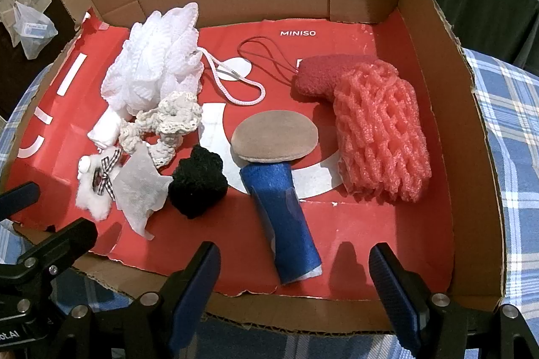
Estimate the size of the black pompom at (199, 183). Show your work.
True span ≈ 3.2 cm
Endpoints: (178, 162), (217, 201)
Span in pixels = √((217 - 178)² + (201 - 162)²) = 55 px
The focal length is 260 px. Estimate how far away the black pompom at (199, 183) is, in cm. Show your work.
Distance = focal length × true span / span in pixels = 260 × 3.2 / 55 = 15.1 cm
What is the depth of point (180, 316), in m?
0.067
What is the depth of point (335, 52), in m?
0.214
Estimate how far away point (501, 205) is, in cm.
7.6
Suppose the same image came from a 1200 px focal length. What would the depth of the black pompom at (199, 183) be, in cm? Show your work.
Distance = focal length × true span / span in pixels = 1200 × 3.2 / 55 = 69.8 cm
